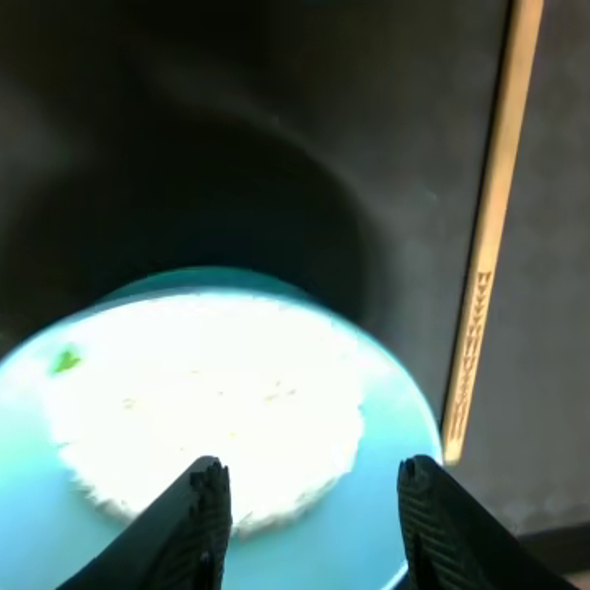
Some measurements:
Input: Is the yellow stick at (487, 246) beyond where the jaws end up after a 30 millimeters advance along their pointing direction? Return a boolean.
Output: true
Input: The yellow stick at (487, 246): left or right of the hand?
Output: right
